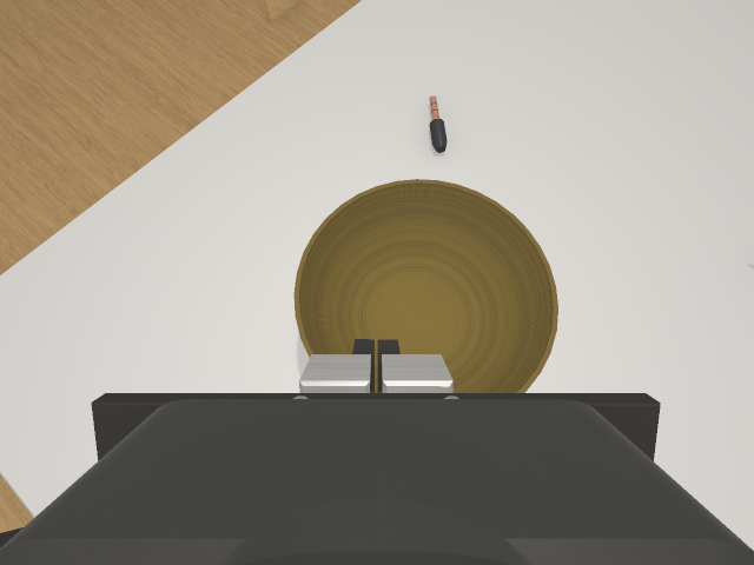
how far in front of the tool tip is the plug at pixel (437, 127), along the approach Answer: 9.4 inches
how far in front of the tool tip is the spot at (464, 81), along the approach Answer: 11.1 inches
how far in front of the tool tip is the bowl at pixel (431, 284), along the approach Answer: 6.9 inches
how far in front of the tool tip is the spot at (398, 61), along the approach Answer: 11.6 inches
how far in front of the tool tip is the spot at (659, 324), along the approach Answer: 6.5 inches
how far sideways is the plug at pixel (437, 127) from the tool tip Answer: right: 2.1 inches
